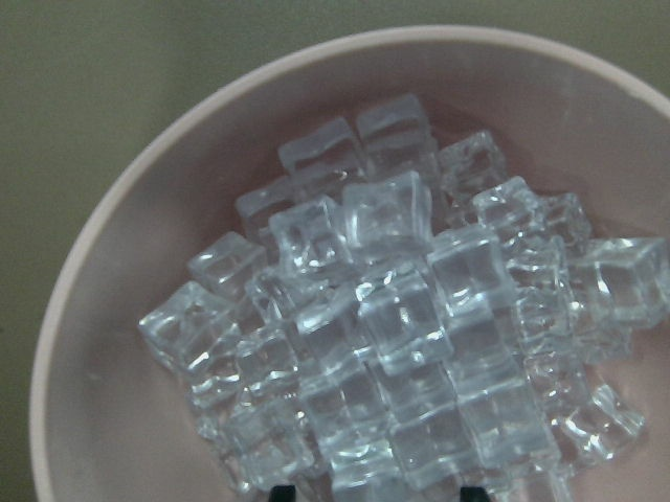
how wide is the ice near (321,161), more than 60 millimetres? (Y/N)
N
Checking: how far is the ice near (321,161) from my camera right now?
15 centimetres
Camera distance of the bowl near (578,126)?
14 centimetres
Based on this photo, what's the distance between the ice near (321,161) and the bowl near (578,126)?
8 centimetres
